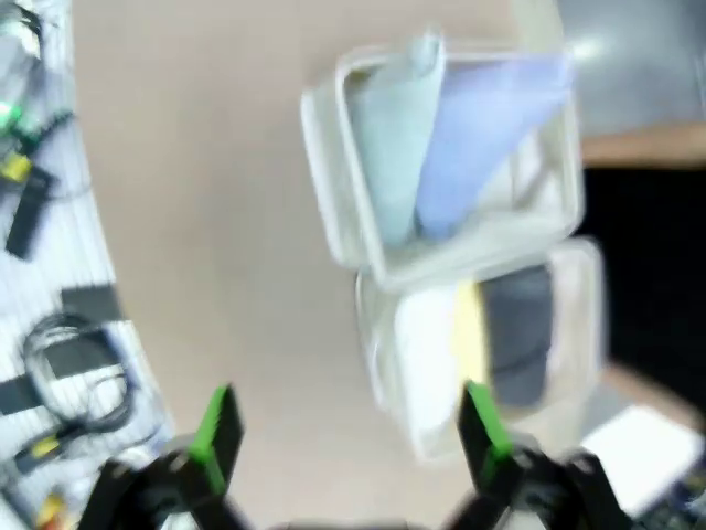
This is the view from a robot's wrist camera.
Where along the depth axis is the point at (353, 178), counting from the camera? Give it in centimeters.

33.2 cm

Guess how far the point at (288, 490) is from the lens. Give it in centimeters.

54.4 cm

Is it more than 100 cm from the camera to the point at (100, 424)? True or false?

false

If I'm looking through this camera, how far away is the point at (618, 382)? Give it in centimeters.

58.1 cm

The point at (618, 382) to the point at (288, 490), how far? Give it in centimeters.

58.4 cm

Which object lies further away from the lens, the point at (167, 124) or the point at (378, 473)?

the point at (378, 473)

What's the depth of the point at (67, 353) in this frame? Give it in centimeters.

53.0 cm

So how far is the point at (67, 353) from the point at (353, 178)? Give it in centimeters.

55.1 cm

